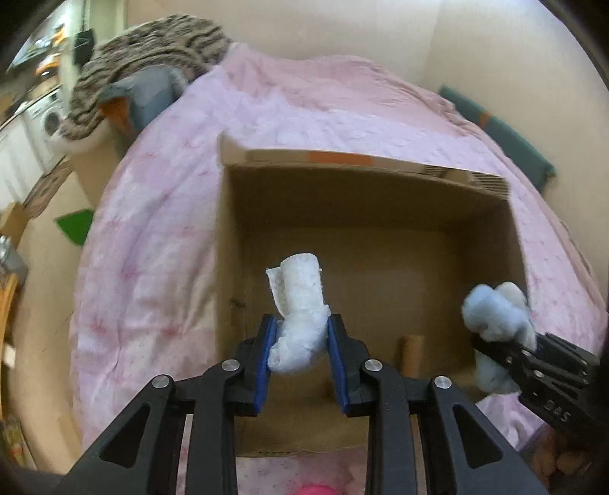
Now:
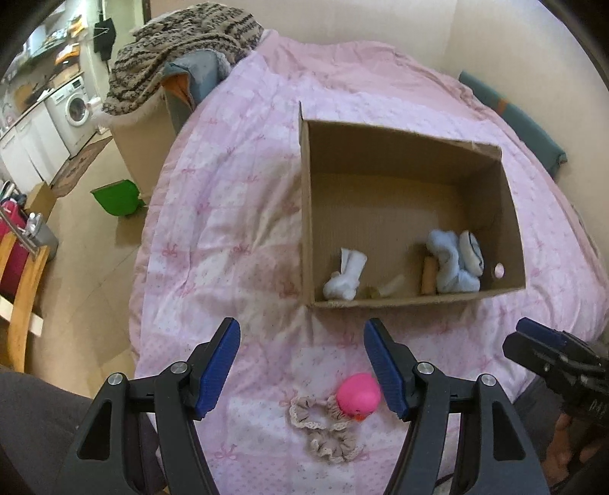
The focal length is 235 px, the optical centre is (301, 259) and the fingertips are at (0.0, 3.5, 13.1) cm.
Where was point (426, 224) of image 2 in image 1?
[408, 291]
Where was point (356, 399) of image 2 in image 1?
out of view
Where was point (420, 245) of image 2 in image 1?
[401, 321]
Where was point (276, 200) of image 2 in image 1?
[213, 263]
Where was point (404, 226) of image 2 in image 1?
[377, 296]
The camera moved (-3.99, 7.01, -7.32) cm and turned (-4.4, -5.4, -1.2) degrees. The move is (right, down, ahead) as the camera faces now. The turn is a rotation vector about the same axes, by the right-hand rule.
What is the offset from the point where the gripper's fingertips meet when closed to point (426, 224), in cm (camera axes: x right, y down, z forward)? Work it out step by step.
Match in image 1: (408, 291)
Lens distortion: too large to triangulate
Estimated depth ~ 30.6 cm
Right of the camera ~ 18.2 cm
Down from the camera ~ -5.0 cm
From the fingertips = (right, down, depth) - fingertips = (18.2, -5.0, 30.6) - (0.0, 3.5, 13.1) = (18.2, -8.5, 17.5) cm
Between the fingers? no
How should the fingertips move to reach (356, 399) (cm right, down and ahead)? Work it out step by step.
Match in image 1: out of view, so can't triangulate
Estimated depth ~ 18.7 cm
Right of the camera ~ 5.1 cm
Down from the camera ~ 13.1 cm
From the fingertips = (right, down, depth) - fingertips = (5.1, 13.1, 18.7) - (0.0, 3.5, 13.1) = (5.1, 9.6, 5.6) cm
Between the fingers? no
